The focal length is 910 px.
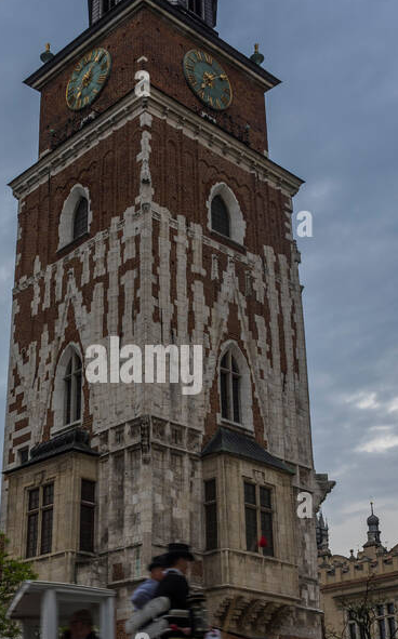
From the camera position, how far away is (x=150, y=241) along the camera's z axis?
3094cm

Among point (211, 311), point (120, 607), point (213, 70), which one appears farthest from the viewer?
point (213, 70)

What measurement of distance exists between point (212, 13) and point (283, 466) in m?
22.5

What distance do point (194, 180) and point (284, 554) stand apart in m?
13.8

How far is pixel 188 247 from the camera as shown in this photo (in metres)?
32.3

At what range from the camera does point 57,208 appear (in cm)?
3573

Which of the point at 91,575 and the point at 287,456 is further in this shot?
the point at 287,456

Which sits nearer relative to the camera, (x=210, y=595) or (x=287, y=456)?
(x=210, y=595)

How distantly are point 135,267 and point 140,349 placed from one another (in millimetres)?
2945

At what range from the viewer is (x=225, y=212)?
3566 cm

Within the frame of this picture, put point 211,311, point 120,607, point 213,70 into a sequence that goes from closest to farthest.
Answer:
1. point 120,607
2. point 211,311
3. point 213,70

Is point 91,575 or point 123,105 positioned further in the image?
point 123,105

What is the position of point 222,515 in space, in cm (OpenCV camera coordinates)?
(72, 605, 2785)

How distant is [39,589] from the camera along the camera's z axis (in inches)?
279

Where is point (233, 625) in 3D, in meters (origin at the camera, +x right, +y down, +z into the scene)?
(1.05, 9.33, 27.17)

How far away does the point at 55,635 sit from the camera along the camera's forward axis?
6.95 metres

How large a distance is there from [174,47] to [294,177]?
7.03 m

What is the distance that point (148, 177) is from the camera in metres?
32.1

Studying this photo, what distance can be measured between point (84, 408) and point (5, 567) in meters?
8.21

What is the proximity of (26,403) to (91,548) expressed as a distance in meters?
7.17

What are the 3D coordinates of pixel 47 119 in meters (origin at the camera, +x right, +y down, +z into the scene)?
(-6.46, -8.41, 39.29)

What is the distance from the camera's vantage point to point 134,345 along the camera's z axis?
2961 centimetres

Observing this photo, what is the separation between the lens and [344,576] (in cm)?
5244
